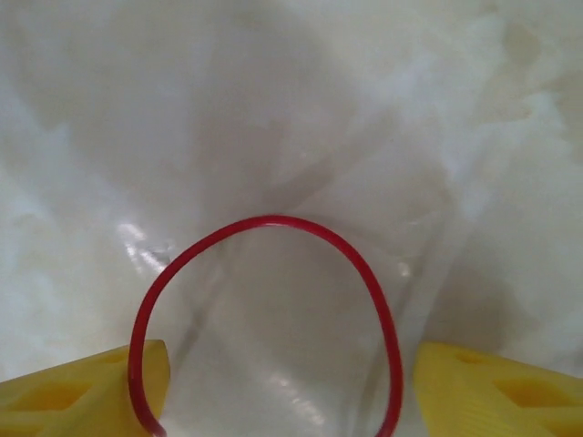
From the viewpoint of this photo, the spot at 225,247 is 9.5 centimetres away.
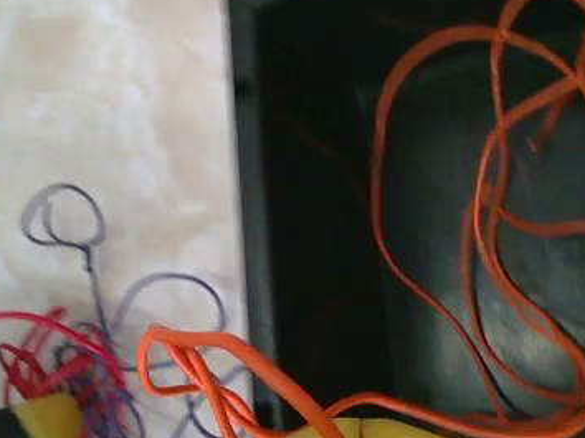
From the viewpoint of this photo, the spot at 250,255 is 17.8 centimetres away.
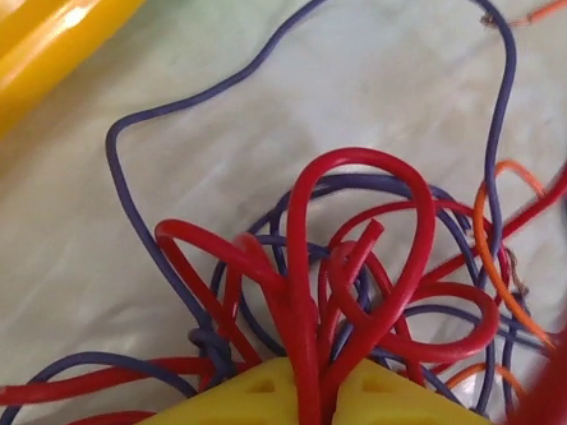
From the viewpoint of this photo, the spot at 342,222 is 11.1 centimetres away.
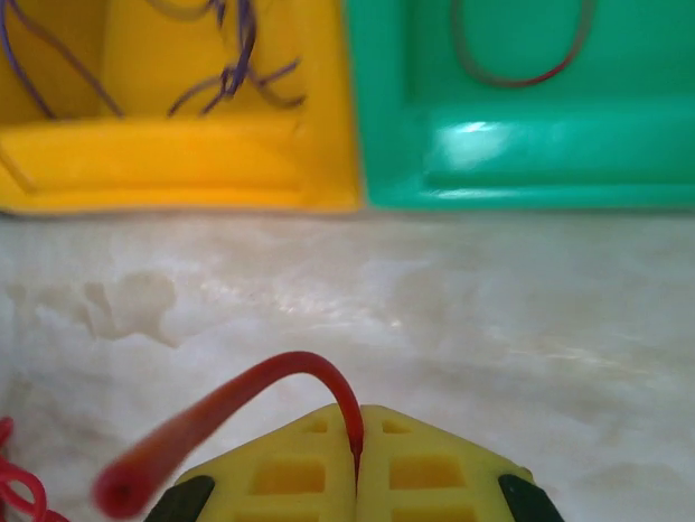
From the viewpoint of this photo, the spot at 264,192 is 12.4 centimetres away.
